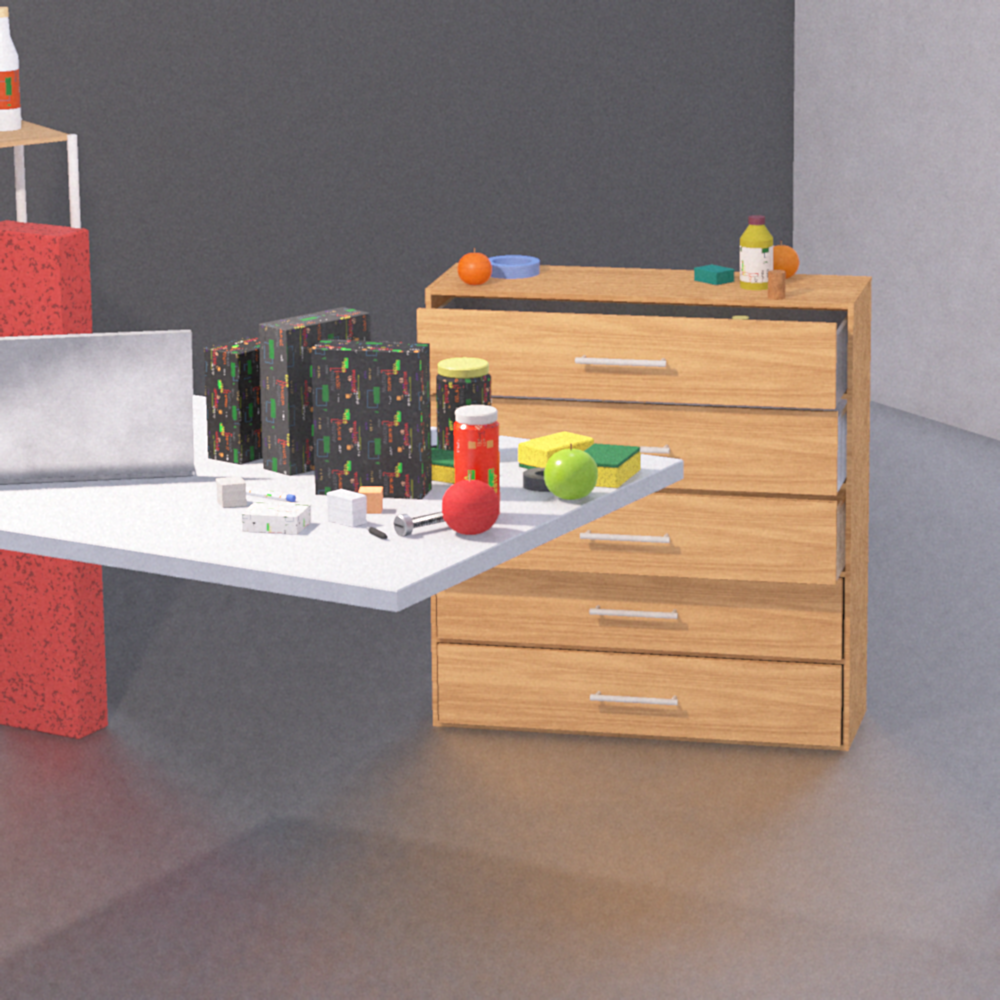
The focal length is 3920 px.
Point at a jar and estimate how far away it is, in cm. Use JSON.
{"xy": [477, 446], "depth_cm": 536.9}
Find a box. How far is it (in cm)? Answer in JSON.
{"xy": [372, 417], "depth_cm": 550.6}
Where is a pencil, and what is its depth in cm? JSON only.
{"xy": [271, 494], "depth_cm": 553.4}
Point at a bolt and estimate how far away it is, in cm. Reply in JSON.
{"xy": [409, 523], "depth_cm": 532.2}
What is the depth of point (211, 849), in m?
6.850
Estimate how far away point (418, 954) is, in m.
6.355
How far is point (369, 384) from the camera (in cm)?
549.5
